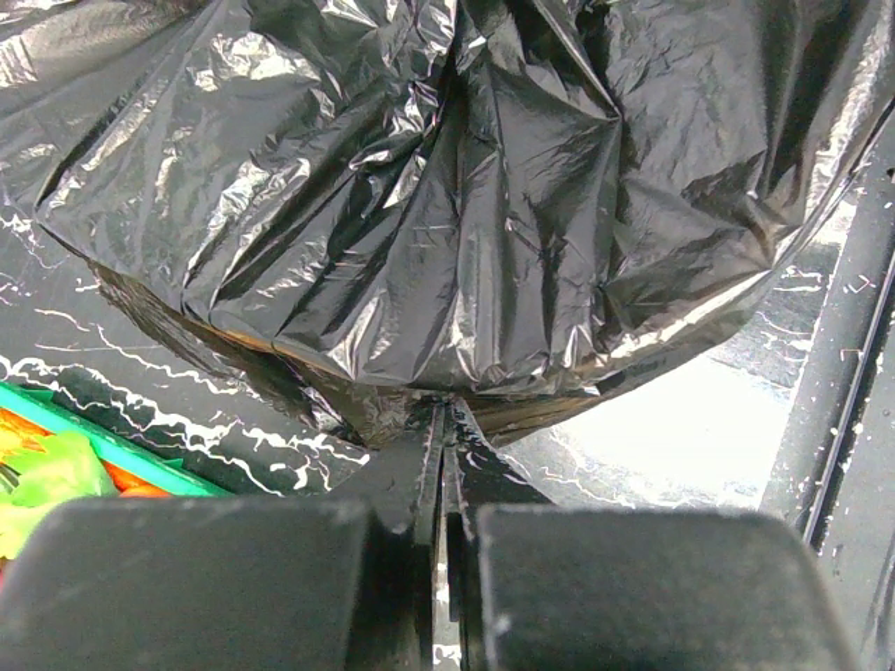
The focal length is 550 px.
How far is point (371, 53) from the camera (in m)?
0.13
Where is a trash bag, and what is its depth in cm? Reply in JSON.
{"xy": [526, 203], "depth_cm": 11.6}
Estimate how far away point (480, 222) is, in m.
0.11
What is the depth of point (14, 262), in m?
0.46
